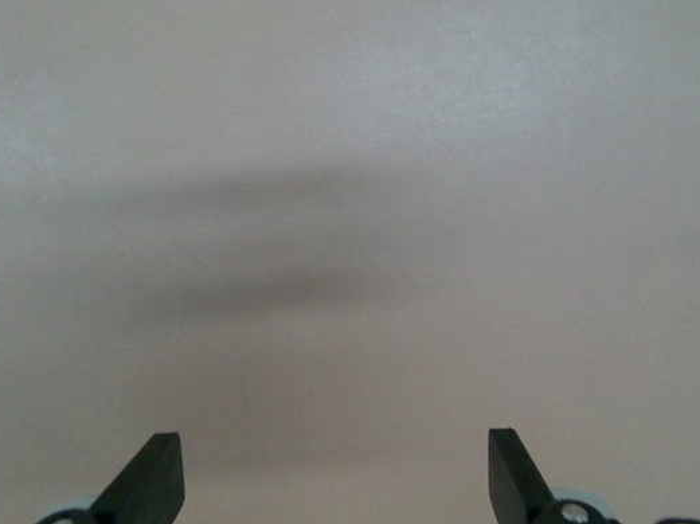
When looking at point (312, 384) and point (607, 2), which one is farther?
point (312, 384)

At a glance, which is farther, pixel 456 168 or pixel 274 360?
pixel 274 360

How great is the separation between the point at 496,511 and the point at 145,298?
18.94 inches

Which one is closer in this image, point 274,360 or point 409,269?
point 409,269

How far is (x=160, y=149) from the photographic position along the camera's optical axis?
50.7 centimetres

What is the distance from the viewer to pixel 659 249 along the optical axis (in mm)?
505

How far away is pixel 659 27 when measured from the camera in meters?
0.452

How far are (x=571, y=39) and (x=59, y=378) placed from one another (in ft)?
2.051

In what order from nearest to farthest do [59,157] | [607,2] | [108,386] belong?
[607,2], [59,157], [108,386]

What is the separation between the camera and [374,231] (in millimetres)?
516

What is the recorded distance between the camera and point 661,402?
54.8cm

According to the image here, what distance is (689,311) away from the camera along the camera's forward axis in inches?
20.45

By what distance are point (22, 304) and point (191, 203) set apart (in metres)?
0.217

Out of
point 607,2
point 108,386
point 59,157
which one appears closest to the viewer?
point 607,2

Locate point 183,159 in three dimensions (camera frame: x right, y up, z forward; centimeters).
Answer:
(-16.1, 10.0, 50.8)

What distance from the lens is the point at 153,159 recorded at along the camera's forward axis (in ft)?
1.672

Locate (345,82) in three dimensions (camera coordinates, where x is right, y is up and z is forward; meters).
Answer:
(-0.004, 0.167, 0.481)

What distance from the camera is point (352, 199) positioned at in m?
0.509

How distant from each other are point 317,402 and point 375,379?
0.068 metres

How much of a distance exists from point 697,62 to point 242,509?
2.183ft

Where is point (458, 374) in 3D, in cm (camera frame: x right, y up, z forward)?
(11.6, -11.9, 55.2)

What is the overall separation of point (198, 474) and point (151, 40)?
46.2 cm

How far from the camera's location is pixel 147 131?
0.503 metres
